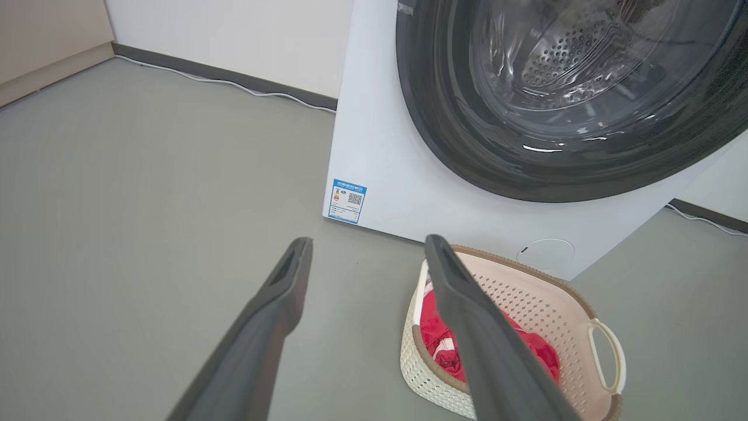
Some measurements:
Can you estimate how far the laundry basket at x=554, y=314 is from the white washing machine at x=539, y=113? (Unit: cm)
33.4 cm

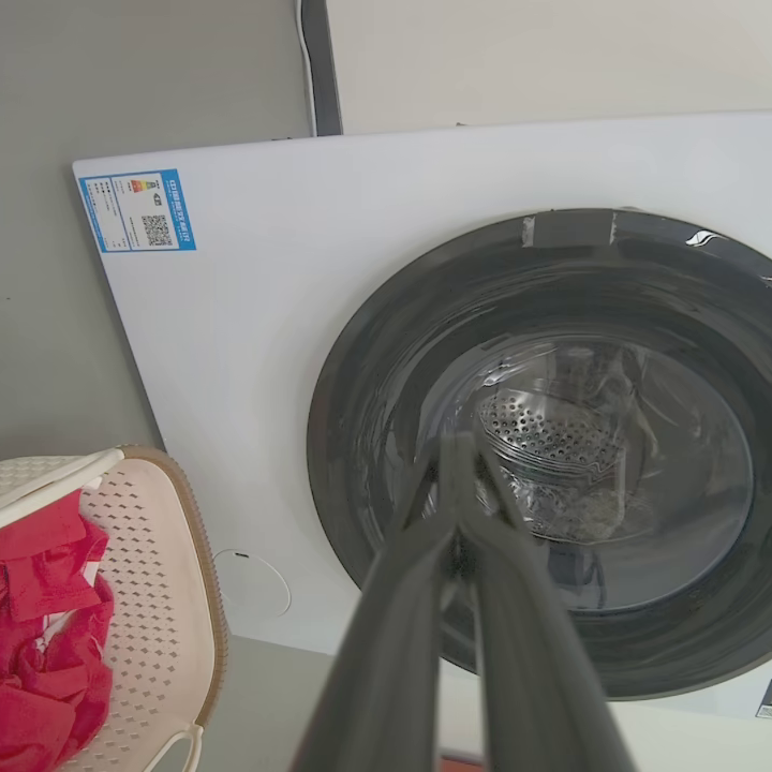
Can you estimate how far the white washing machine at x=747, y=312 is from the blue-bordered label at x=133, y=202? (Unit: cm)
52.0 cm

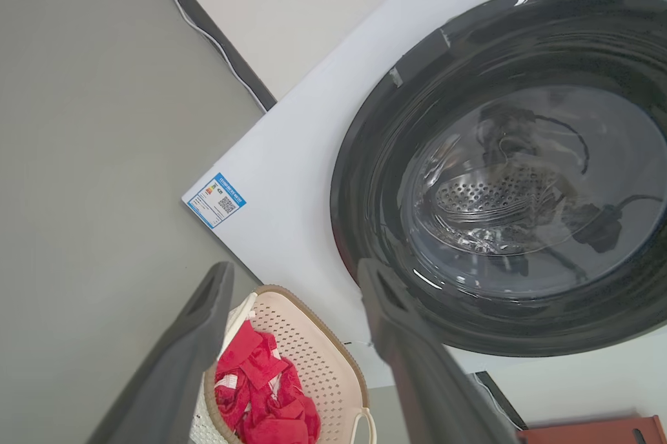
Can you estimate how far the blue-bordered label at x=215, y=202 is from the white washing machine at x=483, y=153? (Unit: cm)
43.4 cm

